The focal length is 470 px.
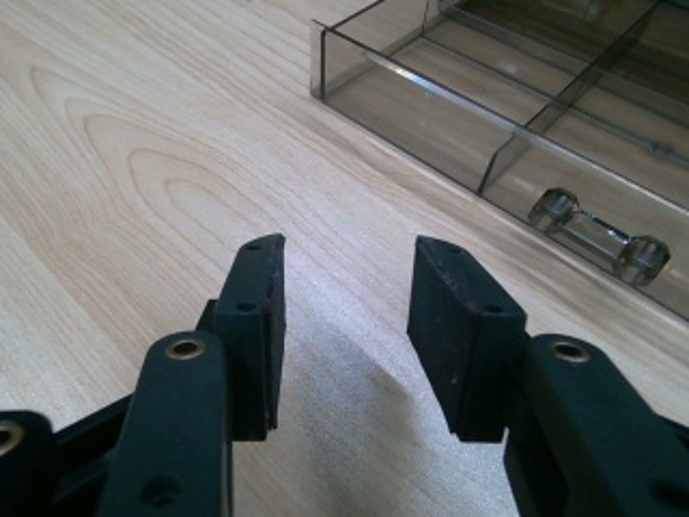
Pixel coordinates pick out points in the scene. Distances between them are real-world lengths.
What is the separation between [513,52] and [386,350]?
0.16 metres

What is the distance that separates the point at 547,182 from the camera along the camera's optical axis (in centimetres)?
13.8

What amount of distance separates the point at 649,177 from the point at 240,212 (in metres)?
0.14

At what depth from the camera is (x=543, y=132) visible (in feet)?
0.60

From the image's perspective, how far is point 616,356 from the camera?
0.13 m

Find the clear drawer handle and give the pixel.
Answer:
(597,235)

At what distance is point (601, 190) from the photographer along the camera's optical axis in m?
0.13

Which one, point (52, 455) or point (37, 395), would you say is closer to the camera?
point (52, 455)

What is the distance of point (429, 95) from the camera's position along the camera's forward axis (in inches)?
5.80

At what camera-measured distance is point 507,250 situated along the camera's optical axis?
14.7cm

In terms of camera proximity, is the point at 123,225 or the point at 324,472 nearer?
the point at 324,472

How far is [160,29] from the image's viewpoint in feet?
0.70

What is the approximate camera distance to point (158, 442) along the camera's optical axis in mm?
50

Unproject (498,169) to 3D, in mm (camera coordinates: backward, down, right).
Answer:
(-147, -27, 47)

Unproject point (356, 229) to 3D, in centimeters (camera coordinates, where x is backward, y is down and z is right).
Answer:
(-14.7, -0.9, 0.3)

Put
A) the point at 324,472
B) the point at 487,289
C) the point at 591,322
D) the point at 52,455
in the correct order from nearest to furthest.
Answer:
1. the point at 52,455
2. the point at 487,289
3. the point at 324,472
4. the point at 591,322

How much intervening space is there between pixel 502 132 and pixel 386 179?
41mm

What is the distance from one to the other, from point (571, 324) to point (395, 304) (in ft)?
0.16
